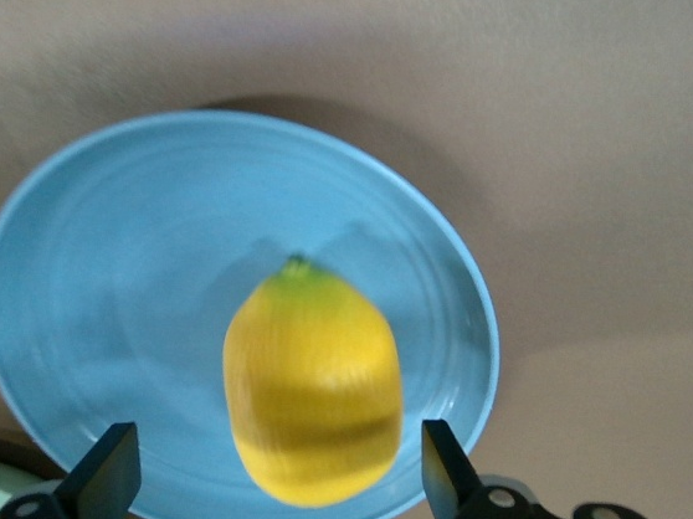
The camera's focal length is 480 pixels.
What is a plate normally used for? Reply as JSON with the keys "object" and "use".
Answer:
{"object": "plate", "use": "holding and serving food"}
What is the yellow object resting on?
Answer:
A blue plate
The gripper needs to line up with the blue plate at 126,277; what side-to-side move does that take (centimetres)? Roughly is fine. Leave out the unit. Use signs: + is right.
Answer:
-7
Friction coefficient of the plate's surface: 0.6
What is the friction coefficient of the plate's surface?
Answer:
0.6
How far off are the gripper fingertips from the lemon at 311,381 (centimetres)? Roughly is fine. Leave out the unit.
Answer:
4
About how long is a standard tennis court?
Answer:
A standard tennis court is about 23.8 metres long.
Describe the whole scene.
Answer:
A yellow, lemon-like fruit with a green tip sits on a round blue plate on a plain beige surface. Two dark gripper fingers reach in from the bottom of the view, and part of a pale object shows at the lower left.
